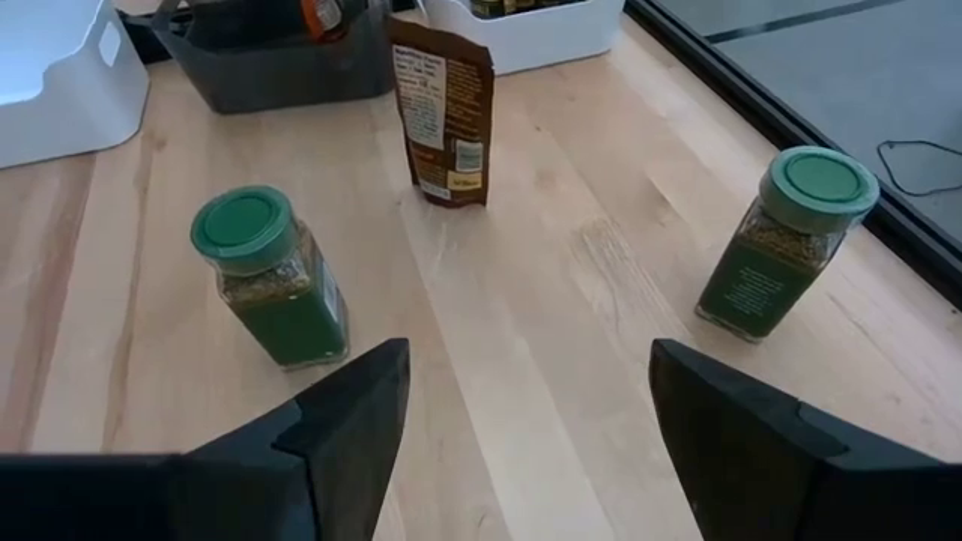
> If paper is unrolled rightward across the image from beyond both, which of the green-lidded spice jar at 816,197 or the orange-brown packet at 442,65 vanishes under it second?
the green-lidded spice jar
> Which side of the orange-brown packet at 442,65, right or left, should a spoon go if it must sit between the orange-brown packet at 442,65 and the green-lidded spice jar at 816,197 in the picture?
right
